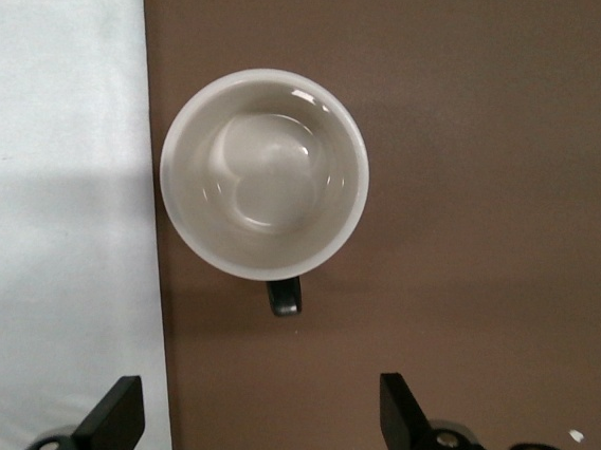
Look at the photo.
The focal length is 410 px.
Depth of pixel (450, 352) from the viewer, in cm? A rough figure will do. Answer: Estimated at 29 cm.
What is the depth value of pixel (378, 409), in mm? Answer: Around 300 mm.
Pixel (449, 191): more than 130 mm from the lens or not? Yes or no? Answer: Yes.
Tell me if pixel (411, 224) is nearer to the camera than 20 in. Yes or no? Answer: Yes.
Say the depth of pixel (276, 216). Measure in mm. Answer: I'd say 274 mm.
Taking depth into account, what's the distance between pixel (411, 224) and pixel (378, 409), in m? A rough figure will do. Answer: About 0.14 m.
